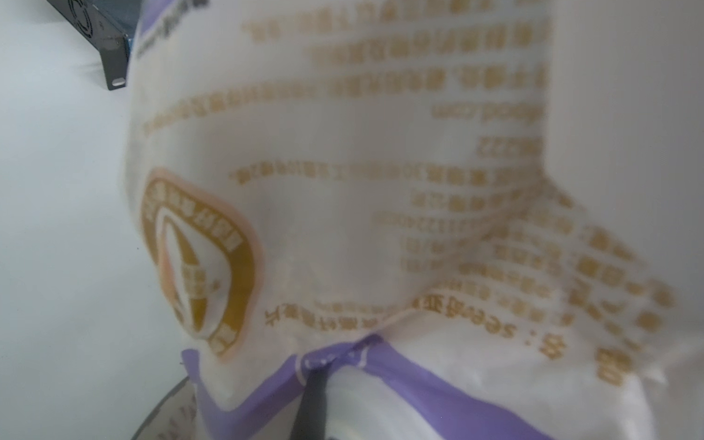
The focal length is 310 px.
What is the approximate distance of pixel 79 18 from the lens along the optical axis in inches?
10.27

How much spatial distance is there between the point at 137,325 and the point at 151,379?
0.097ft

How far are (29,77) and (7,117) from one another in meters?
0.047

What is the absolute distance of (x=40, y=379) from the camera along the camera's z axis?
0.470 ft

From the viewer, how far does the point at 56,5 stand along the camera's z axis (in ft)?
0.899

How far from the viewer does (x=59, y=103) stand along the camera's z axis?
22.6 centimetres

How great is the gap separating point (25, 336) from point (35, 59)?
9.14 inches

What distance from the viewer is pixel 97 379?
0.499ft

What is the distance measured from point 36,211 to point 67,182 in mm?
25

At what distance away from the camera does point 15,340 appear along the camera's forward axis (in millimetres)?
147

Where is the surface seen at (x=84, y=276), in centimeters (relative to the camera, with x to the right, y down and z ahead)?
(-15.8, 3.1, 17.2)

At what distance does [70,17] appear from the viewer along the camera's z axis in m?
0.271

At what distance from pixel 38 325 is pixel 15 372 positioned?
2.1 centimetres

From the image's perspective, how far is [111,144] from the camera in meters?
0.225

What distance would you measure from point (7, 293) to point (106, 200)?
0.070 m

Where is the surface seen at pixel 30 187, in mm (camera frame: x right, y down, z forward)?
(-211, -20, 186)

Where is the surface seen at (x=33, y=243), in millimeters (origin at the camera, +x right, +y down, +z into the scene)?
(-191, 13, 171)

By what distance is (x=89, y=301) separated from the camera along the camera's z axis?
0.167 metres
